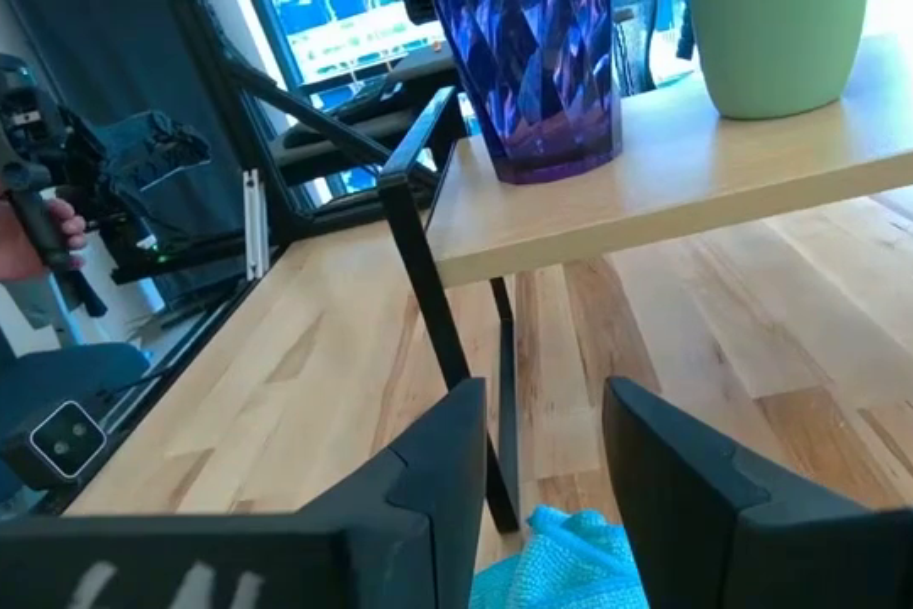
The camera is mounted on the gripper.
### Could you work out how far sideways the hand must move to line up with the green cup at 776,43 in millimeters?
101mm right

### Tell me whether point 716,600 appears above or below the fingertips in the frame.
below

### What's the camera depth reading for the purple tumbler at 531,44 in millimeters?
approximately 215mm

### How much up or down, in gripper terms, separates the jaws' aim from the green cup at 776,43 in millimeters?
78mm up

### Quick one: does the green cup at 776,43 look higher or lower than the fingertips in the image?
higher

